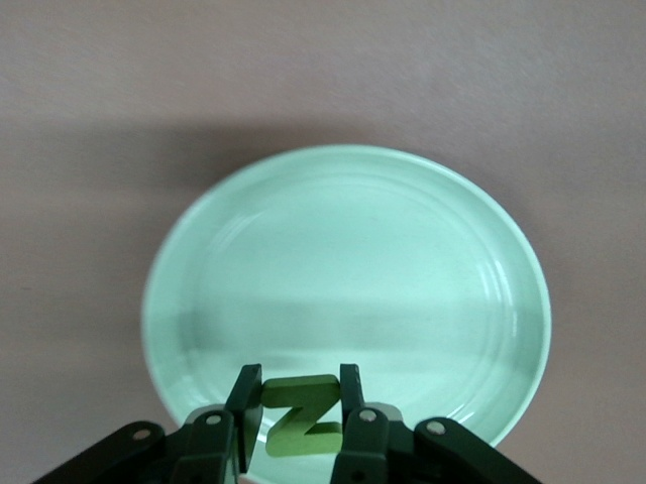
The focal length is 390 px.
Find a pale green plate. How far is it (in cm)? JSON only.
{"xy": [328, 256], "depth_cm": 19.8}
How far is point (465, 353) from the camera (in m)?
0.210
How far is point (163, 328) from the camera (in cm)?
19.7
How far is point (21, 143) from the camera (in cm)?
19.1
